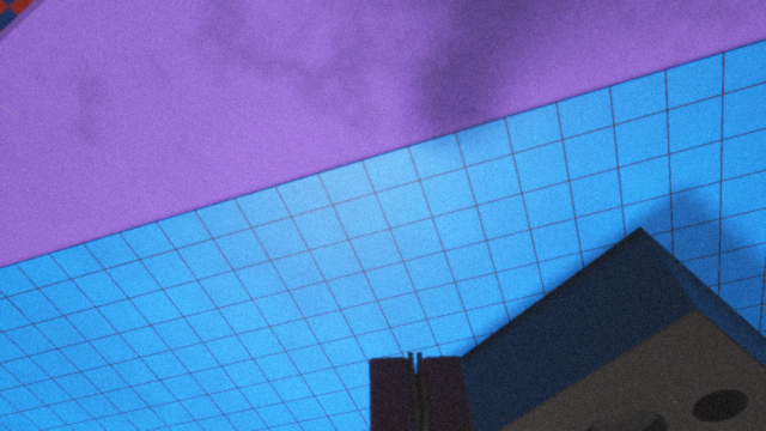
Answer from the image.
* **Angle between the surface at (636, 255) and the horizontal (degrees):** 90
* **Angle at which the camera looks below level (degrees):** 56
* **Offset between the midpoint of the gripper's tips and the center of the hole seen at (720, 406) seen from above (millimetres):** 107
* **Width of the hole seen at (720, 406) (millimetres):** 16
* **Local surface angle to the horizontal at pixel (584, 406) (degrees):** 0
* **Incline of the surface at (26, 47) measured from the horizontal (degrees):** 0
